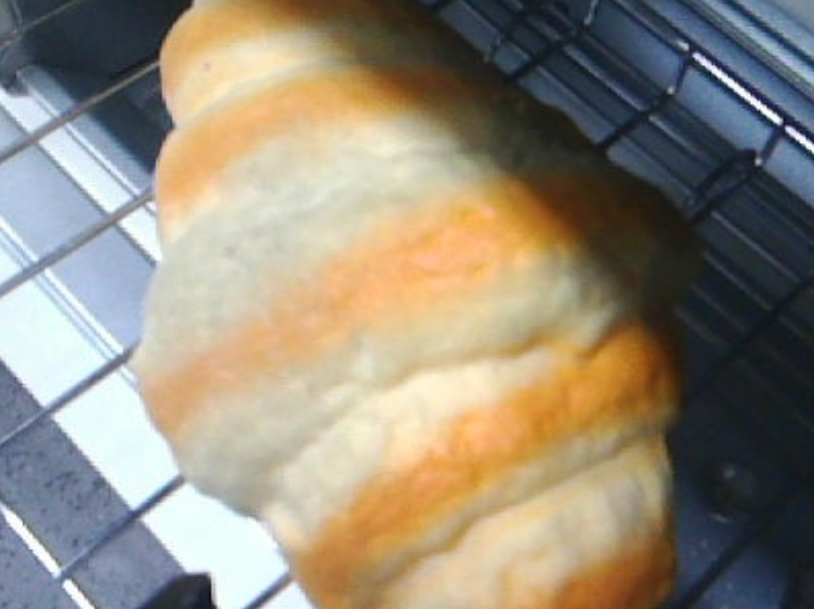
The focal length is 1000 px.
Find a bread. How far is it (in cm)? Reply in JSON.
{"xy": [404, 355], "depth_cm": 12.1}
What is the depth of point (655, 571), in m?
0.13
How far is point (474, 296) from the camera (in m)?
0.12
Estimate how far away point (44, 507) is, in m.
0.23
